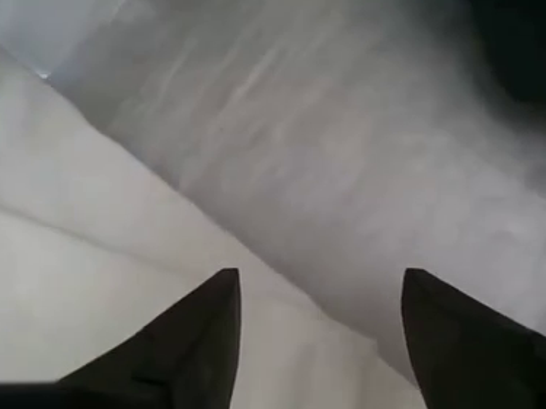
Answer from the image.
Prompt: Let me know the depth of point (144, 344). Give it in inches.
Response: Roughly 2.7 inches.

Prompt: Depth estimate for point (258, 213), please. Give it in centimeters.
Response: 15.0 centimeters from the camera.

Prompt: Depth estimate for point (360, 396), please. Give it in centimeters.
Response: Approximately 13.1 centimeters.

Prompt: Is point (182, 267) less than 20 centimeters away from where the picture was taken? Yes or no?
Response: yes

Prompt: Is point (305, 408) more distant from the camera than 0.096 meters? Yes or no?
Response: yes

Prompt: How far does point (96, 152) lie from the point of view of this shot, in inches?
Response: Maybe 6.5 inches.

